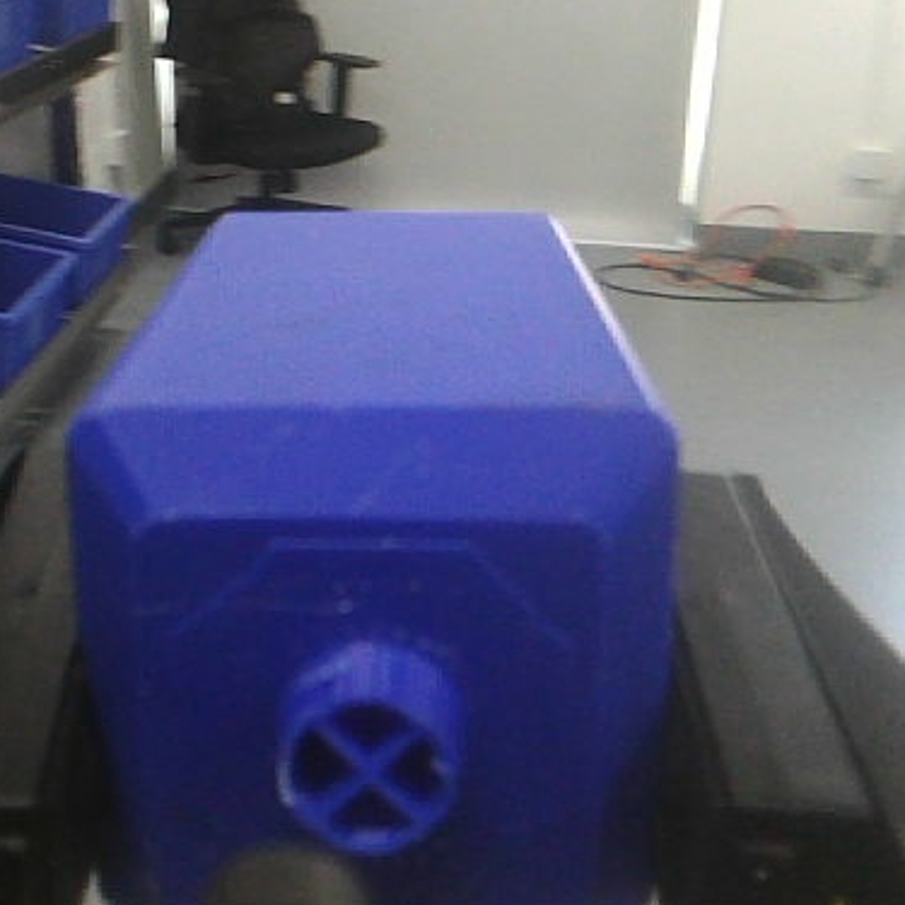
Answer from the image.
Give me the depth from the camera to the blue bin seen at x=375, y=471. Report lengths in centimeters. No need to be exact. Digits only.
8
